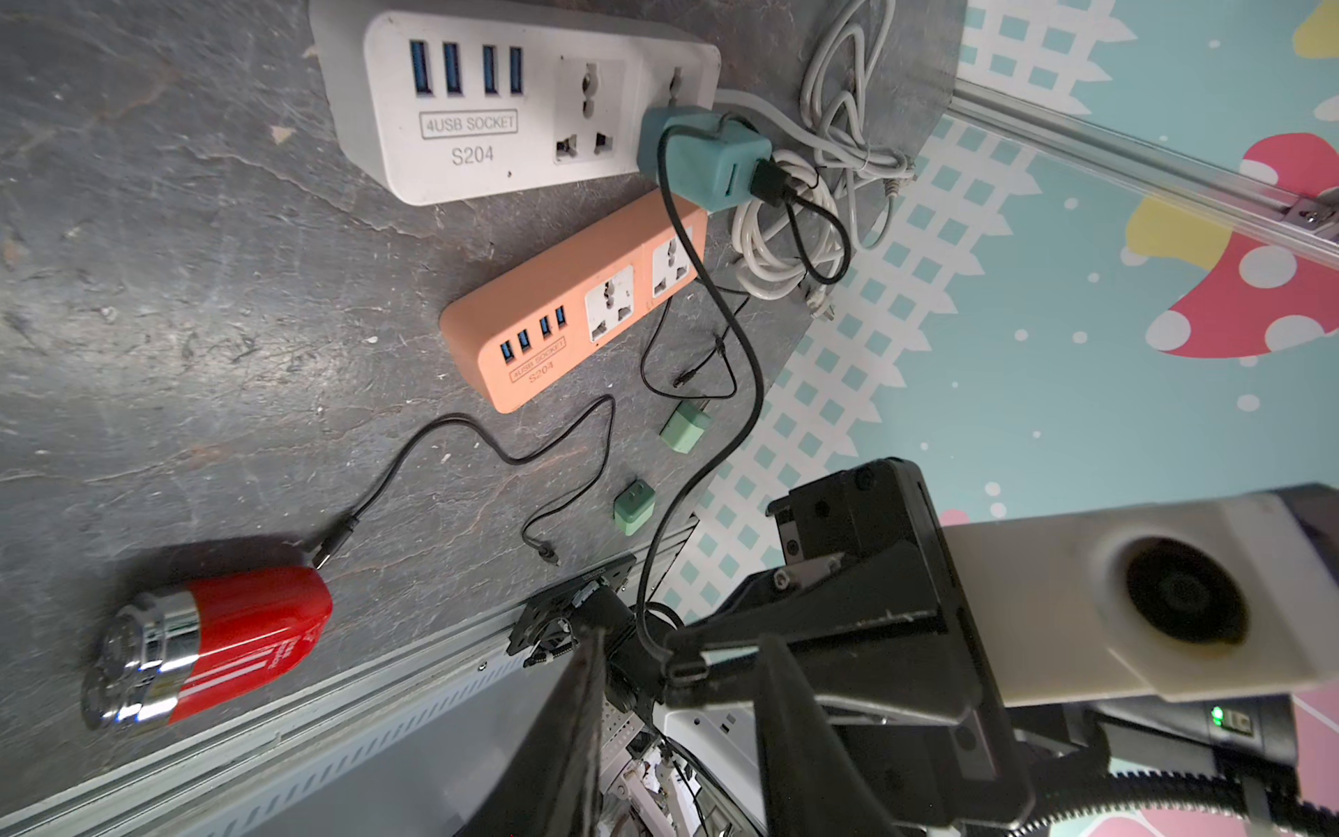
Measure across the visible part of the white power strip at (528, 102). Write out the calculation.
Physical span ≈ 15.6 cm
Edge pixels: (330, 102), (711, 102)
Span in the image = 711 − 330 = 381 px
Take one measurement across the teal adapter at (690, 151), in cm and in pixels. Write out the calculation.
Physical span ≈ 5.2 cm
Edge pixels: (641, 130), (751, 179)
Span in the image = √((751 − 641)² + (179 − 130)²) = 120 px
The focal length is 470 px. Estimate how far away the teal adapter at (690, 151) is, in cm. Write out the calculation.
Depth = focal length × physical span / span in the image = 470 × 5.2 / 120 = 20.4 cm
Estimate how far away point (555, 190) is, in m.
0.225
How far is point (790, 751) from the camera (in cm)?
6.5
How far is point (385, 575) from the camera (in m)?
0.279
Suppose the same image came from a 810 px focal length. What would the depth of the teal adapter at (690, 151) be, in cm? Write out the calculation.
Depth = focal length × physical span / span in the image = 810 × 5.2 / 120 = 35.1 cm
